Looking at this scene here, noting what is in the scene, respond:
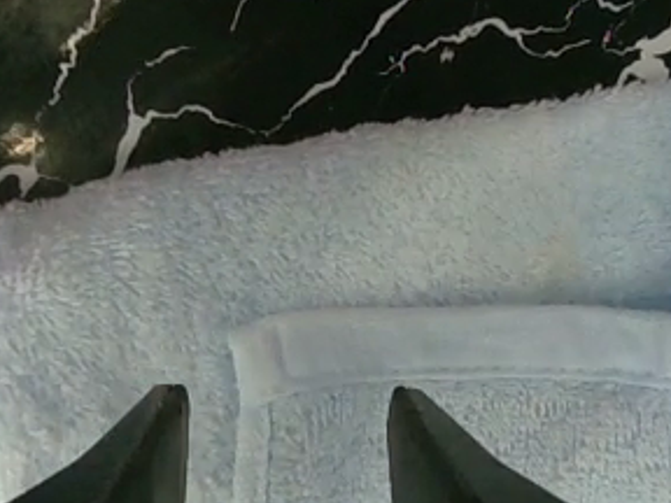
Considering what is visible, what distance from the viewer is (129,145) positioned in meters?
0.186

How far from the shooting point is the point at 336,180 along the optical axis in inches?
6.93

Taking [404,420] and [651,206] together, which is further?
[651,206]

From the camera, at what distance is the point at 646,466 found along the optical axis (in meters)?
0.173

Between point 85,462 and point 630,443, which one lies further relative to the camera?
point 630,443

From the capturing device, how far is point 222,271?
0.168m

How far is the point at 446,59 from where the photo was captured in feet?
0.606

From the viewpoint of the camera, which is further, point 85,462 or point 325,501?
point 325,501

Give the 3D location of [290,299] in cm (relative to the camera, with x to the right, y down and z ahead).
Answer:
(-0.9, 0.9, 17.2)

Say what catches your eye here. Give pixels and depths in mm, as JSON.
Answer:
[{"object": "towel", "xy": [567, 399], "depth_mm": 176}]

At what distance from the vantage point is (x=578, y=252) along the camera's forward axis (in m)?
0.180

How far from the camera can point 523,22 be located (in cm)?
18.4

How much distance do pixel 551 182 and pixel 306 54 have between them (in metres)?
0.054

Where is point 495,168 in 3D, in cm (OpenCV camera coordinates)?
(3.1, -1.6, 17.9)

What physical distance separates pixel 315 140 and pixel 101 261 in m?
0.049

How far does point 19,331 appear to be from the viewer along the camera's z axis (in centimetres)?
15.6

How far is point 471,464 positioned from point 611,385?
0.076m
